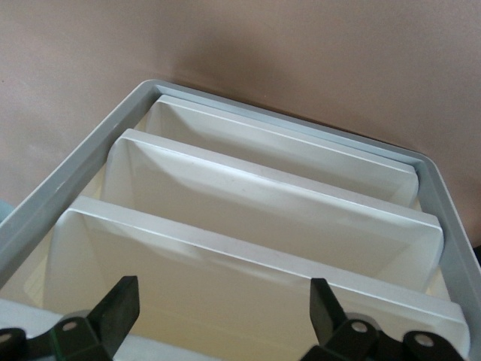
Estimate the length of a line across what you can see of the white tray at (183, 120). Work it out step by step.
Actual size ≈ 25.2 cm
Edges: (149, 111), (417, 187)
Size in the image = √((417 - 149)² + (187 - 111)²) = 279 px
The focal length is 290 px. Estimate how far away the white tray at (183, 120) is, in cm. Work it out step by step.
Distance from the camera = focal length × actual size / size in the image = 290 × 25.2 / 279 = 26.2 cm
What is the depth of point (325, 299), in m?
0.127
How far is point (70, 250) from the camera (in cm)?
18.2
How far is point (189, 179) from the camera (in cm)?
23.5
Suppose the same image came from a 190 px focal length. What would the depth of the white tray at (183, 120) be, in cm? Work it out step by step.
Distance from the camera = focal length × actual size / size in the image = 190 × 25.2 / 279 = 17.2 cm
